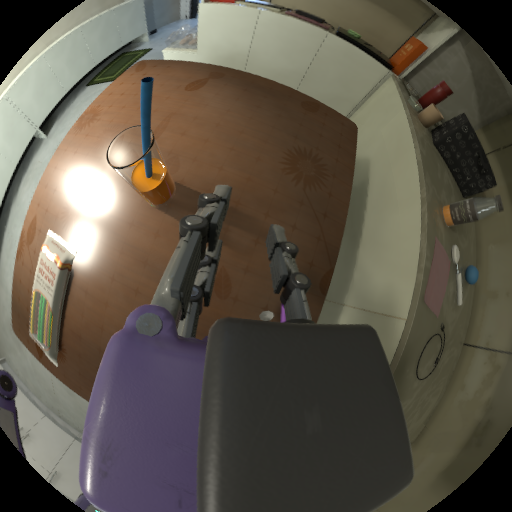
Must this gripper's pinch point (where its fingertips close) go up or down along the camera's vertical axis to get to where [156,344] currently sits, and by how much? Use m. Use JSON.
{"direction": "down", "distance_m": 0.034}

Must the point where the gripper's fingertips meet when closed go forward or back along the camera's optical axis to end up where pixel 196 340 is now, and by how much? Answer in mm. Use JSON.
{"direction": "back", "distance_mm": 107}

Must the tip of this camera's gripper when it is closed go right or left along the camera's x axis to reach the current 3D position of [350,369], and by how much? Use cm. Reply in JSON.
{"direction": "right", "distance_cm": 2.2}

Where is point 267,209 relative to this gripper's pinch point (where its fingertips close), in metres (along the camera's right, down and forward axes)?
(0.029, -0.073, 0.182)

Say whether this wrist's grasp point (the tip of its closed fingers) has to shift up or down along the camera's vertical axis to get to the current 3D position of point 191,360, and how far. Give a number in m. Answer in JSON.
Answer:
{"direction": "down", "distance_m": 0.036}

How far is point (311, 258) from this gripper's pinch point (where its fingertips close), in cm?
22.5

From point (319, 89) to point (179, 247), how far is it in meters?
1.29

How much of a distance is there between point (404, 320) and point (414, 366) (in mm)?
139

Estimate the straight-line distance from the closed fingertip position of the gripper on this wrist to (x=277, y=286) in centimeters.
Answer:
5.0

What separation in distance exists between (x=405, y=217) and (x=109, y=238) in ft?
2.22

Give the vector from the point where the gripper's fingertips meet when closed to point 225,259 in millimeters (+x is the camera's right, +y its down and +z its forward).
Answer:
(-44, 19, 160)

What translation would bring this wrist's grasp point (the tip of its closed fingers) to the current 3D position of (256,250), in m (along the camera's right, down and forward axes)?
(0.009, 0.003, 0.172)

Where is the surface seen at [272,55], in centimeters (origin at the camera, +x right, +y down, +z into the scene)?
(9.4, -114.4, 60.5)

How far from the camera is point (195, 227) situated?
0.08m

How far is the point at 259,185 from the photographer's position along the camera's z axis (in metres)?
0.34

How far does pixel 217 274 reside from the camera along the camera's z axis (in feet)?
1.01

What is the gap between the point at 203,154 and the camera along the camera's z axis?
31.8cm

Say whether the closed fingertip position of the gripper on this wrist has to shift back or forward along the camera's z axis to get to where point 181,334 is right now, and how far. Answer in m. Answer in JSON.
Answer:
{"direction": "back", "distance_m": 0.057}

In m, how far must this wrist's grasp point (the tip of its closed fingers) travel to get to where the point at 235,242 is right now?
0.17

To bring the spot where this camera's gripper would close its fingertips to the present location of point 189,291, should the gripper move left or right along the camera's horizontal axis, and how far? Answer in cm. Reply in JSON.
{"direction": "left", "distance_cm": 1.9}
